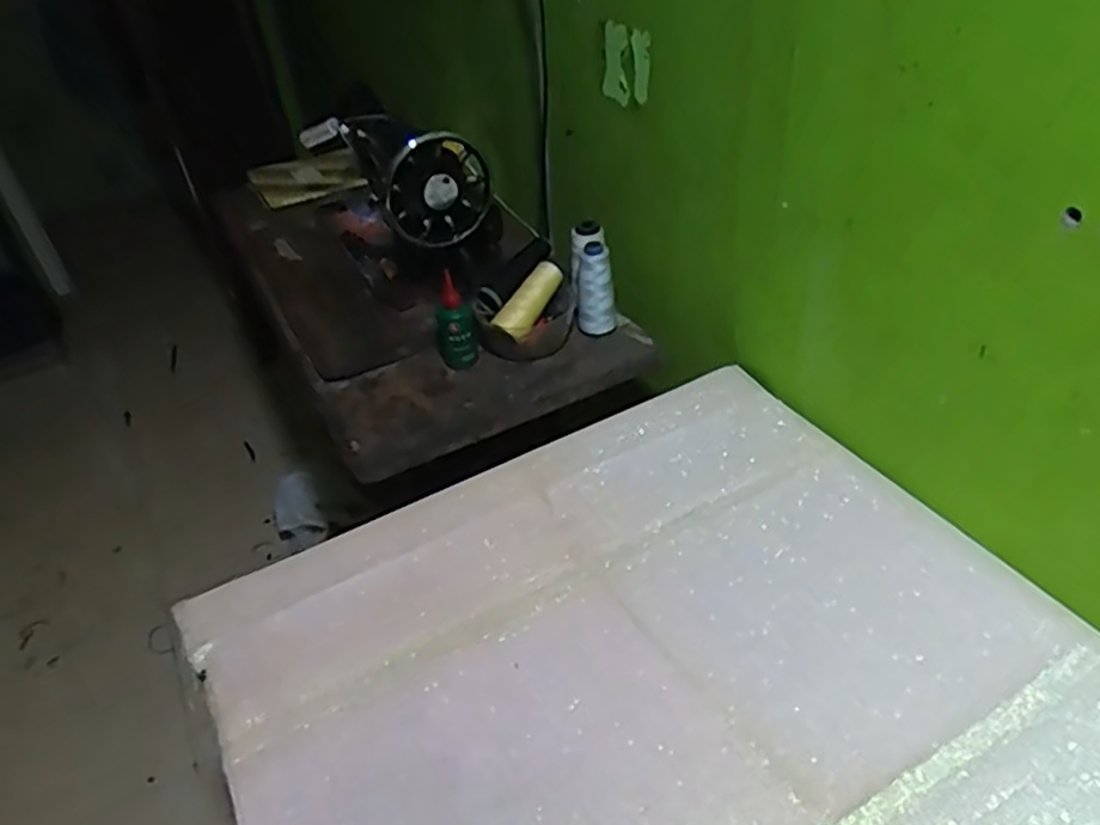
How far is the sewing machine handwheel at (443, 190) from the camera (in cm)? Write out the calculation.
Endpoints: (437, 131), (437, 248)
Physical span ≈ 13.9 cm
Span in pixels = 248 - 131 = 117 px
Focal length ≈ 780 px
Distance from the camera = focal length × physical span / span in pixels = 780 × 13.9 / 117 = 92.7 cm
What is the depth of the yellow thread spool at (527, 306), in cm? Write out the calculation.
Endpoints: (559, 267), (504, 332)
Physical span ≈ 10.0 cm
Span in pixels = √((559 - 504)² + (332 - 267)²) = 85 px
Distance from the camera = focal length × physical span / span in pixels = 780 × 10.0 / 85 = 91.8 cm
